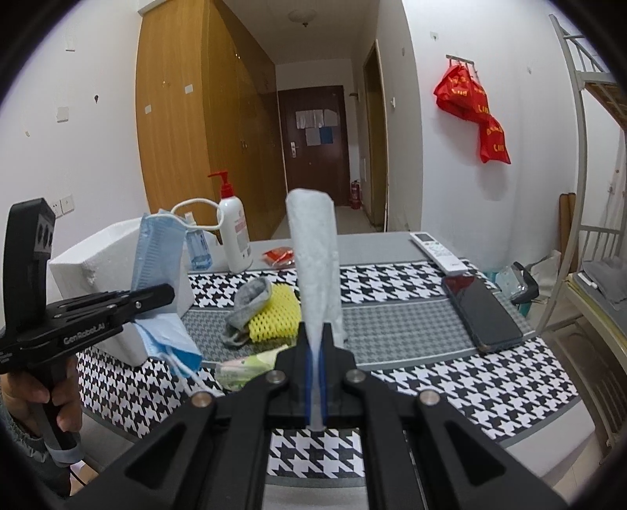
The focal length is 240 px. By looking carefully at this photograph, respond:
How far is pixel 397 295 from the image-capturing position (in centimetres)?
35.3

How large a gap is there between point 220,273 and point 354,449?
0.412m

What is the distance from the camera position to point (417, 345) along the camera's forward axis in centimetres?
25.7

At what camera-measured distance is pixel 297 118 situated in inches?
129.49

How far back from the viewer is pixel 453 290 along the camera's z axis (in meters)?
0.324

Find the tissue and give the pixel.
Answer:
(314, 270)

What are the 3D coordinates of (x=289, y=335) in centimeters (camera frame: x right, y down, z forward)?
(-2.8, 8.0, 27.3)

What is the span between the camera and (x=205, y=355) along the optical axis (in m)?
0.270

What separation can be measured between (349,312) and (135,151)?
5.952ft

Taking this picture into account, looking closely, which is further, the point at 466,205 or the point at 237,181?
the point at 237,181

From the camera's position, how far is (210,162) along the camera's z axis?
1.329m

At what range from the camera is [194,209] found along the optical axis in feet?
4.758

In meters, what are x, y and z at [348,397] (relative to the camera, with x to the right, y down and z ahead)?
(0.011, 0.042, 0.069)

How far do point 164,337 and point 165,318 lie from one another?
4.4 centimetres

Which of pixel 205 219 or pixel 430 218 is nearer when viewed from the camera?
pixel 430 218

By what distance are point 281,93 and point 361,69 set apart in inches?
57.10

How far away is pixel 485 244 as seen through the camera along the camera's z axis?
1317 millimetres

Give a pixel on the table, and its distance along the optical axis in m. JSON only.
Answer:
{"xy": [411, 325], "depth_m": 0.288}

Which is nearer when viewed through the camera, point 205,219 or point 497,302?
point 497,302
